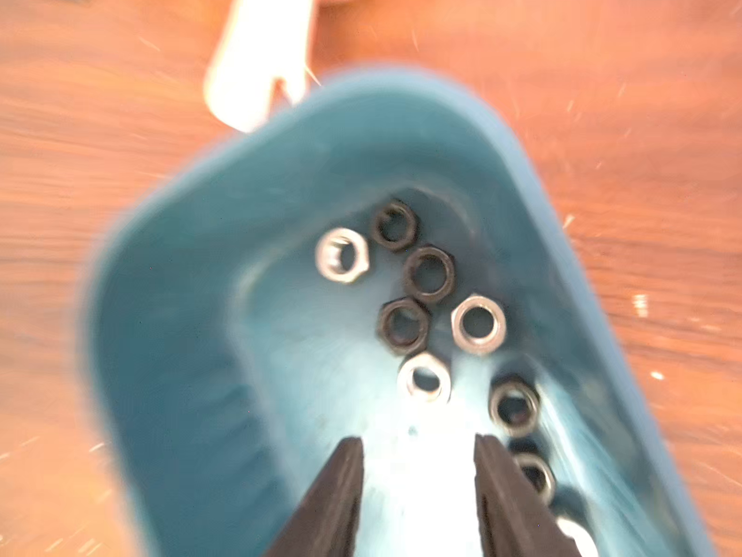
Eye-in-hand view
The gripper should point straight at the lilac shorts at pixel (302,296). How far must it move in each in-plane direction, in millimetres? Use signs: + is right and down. Not in view.
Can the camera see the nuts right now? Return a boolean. True
